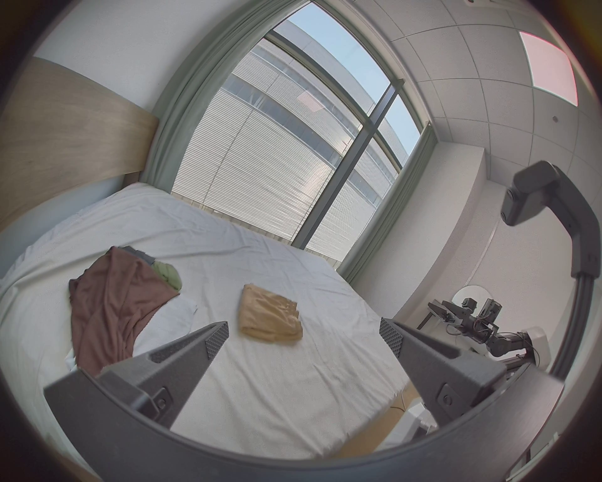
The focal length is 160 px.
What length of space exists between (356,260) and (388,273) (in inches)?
18.87

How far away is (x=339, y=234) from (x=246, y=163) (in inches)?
50.56

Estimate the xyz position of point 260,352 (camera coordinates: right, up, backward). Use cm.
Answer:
(-12.2, -33.7, -42.7)

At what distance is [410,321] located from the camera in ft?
6.655

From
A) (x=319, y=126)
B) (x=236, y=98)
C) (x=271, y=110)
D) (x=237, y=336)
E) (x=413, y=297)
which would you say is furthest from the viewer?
(x=413, y=297)

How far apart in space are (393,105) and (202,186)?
95.86 inches

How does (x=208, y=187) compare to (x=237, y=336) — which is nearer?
(x=237, y=336)

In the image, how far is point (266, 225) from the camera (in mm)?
1593

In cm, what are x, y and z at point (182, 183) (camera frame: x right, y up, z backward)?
(-95.2, 46.4, -107.9)

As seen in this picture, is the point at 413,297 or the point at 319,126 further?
the point at 413,297

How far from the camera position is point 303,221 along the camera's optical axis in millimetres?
1781

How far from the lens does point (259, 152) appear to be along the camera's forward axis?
1.271 meters

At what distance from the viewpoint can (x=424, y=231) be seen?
179.5 cm

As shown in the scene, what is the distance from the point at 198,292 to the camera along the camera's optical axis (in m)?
0.483

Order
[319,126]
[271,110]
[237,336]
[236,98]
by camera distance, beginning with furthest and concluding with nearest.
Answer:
[319,126], [271,110], [236,98], [237,336]

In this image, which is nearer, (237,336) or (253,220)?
(237,336)

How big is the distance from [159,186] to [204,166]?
0.389 m

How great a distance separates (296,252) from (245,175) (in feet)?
2.761

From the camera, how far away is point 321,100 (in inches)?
49.16

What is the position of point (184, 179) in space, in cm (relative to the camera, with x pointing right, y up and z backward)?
(-93.1, 49.6, -107.9)

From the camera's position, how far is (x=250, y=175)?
1.322 m

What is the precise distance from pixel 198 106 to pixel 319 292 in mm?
1515

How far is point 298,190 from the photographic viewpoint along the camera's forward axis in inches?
62.47
